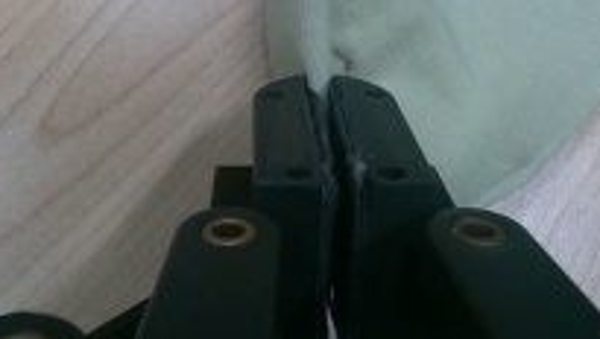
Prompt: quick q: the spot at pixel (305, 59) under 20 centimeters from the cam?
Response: Yes.

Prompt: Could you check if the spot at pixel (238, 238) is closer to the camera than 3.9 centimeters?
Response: No.

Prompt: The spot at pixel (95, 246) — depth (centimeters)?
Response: Roughly 10.5 centimeters.

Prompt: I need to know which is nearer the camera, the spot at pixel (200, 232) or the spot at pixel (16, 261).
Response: The spot at pixel (200, 232).

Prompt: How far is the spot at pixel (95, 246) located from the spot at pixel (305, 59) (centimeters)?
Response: Roughly 4.7 centimeters.

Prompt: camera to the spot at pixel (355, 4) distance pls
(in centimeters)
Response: Roughly 10.6 centimeters.

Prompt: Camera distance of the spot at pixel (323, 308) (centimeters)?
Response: Roughly 8.1 centimeters.

